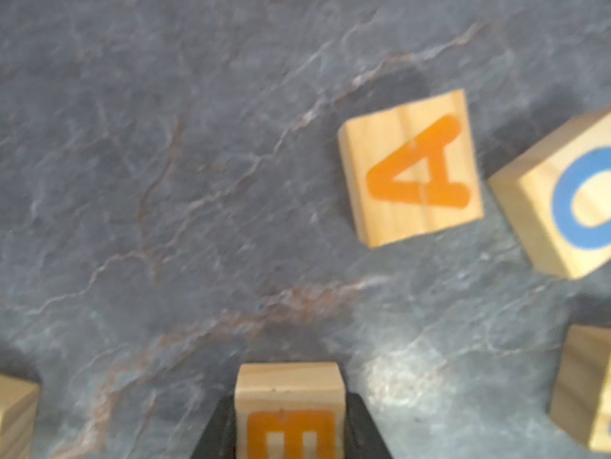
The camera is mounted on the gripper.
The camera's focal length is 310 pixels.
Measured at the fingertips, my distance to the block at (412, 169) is 7.6 centimeters.
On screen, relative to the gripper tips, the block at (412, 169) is higher.
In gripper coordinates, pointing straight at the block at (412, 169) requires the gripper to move up.
